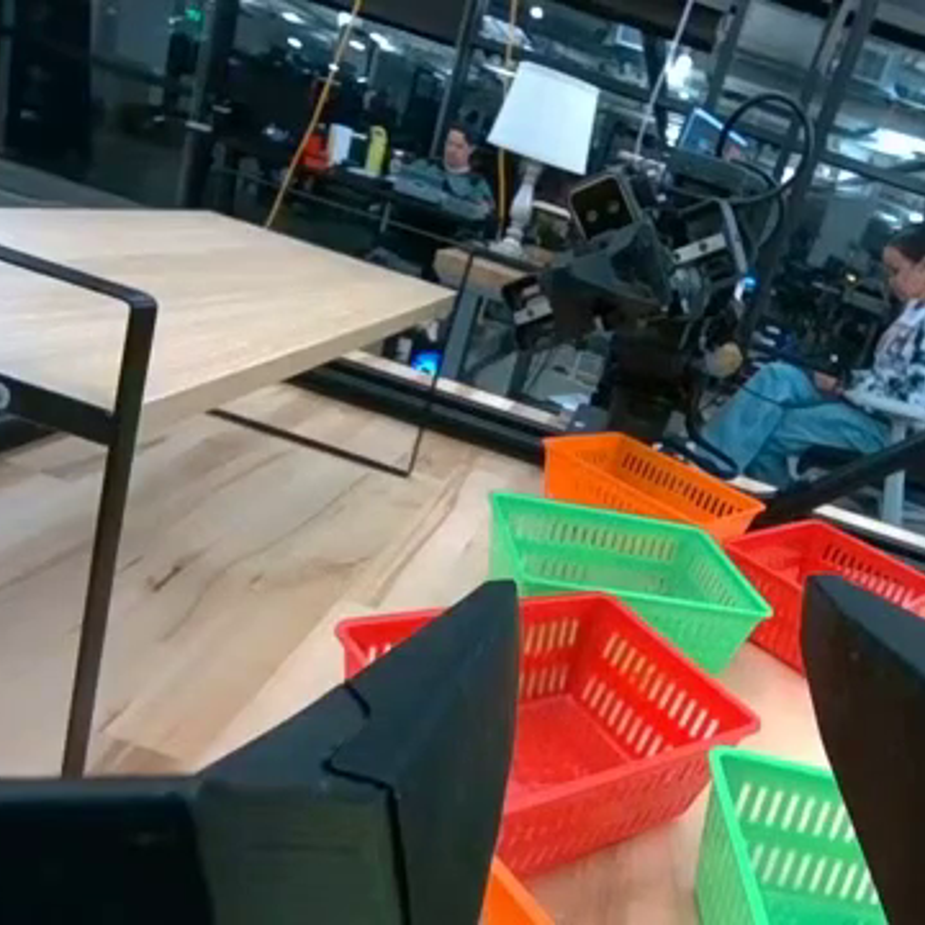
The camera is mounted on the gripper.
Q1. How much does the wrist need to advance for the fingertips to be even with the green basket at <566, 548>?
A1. roughly 40.4 cm

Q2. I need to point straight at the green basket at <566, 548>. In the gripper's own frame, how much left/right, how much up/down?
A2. left: 2.3 cm / down: 18.1 cm

